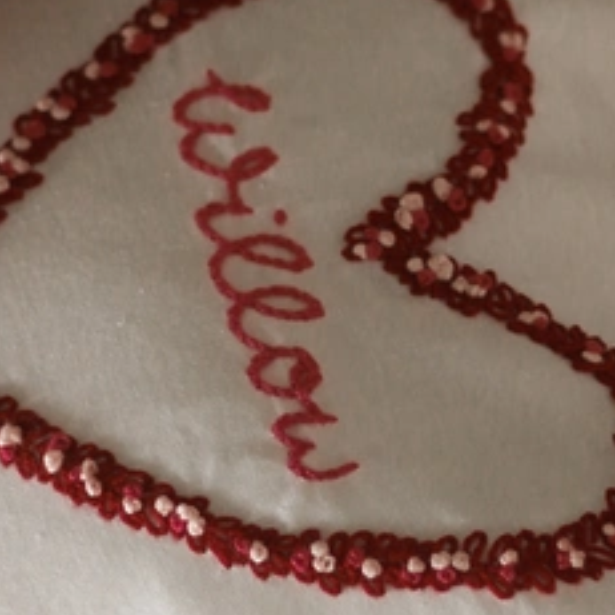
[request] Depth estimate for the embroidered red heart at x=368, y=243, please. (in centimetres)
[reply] Approximately 59.7 centimetres
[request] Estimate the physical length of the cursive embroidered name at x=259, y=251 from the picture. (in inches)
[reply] Approximately 2.9 inches
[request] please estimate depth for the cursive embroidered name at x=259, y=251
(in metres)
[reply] Approximately 0.594 metres
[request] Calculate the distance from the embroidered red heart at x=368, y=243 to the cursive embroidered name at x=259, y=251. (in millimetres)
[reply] Approximately 19 millimetres
